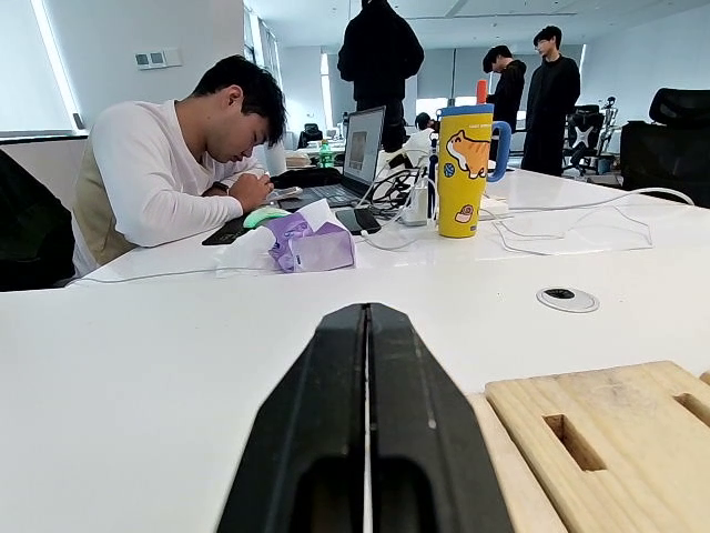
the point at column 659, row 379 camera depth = 20.7cm
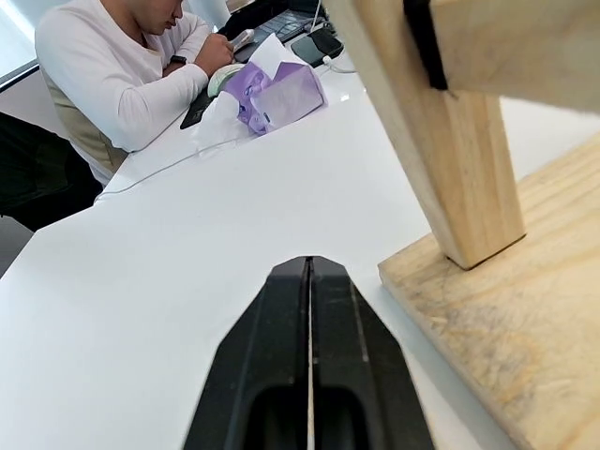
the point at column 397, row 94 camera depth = 8.7cm
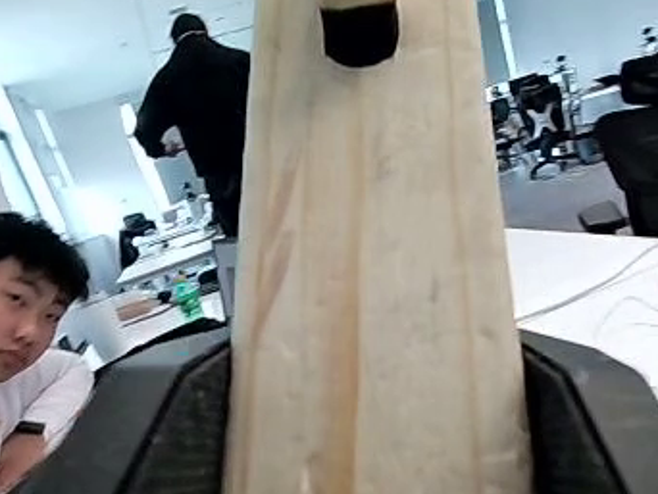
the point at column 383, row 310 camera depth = 8.3cm
